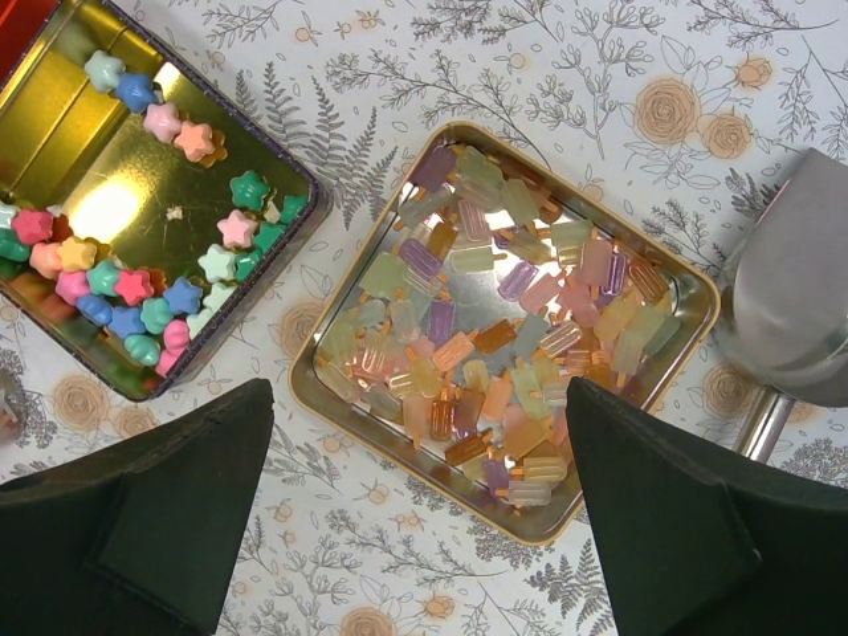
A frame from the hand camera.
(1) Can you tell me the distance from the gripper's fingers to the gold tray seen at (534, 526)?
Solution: 8.4 in
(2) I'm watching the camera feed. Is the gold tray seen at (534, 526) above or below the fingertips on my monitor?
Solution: below
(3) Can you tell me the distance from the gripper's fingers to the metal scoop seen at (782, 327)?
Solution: 11.2 in
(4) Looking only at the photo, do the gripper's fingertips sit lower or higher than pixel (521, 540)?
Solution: higher
